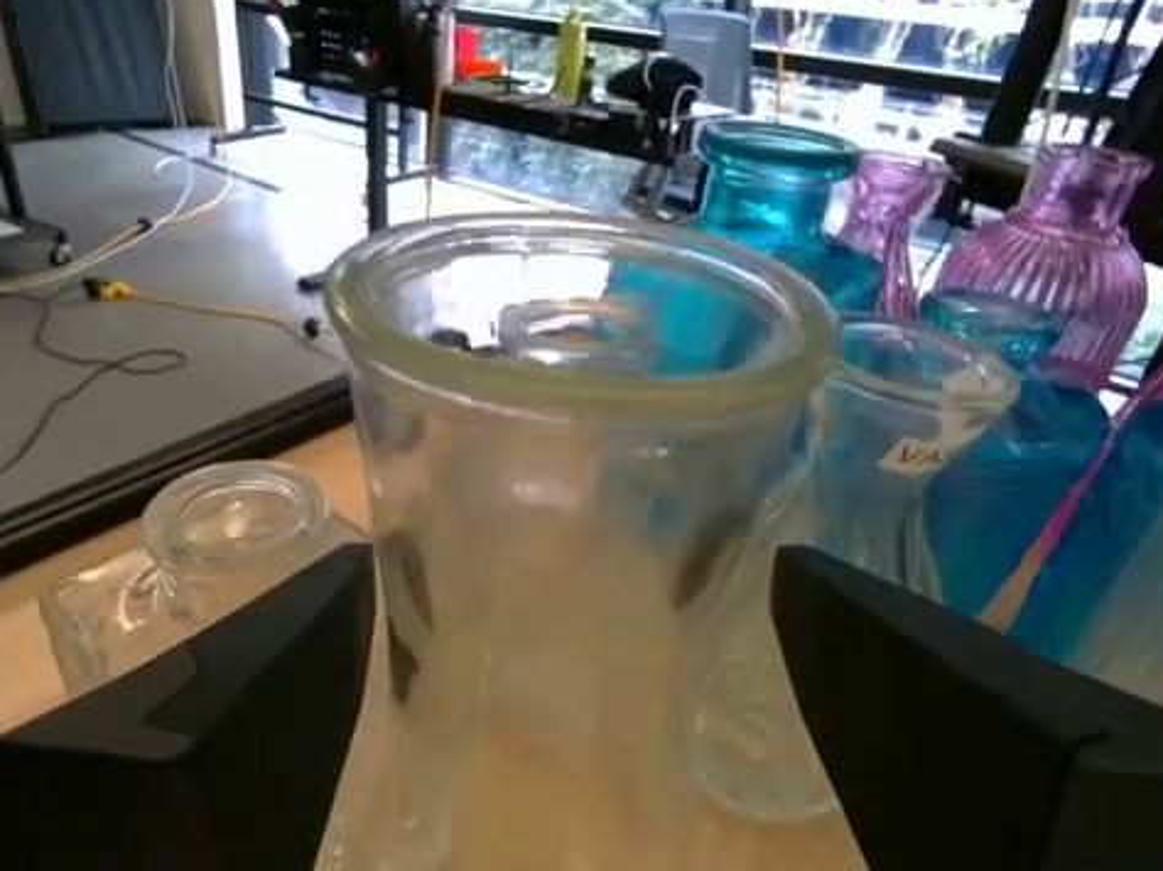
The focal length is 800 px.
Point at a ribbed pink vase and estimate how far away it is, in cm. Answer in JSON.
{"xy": [1056, 256], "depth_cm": 25.2}
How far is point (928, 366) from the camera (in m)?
0.211
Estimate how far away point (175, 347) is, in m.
2.541
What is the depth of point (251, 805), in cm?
6.6
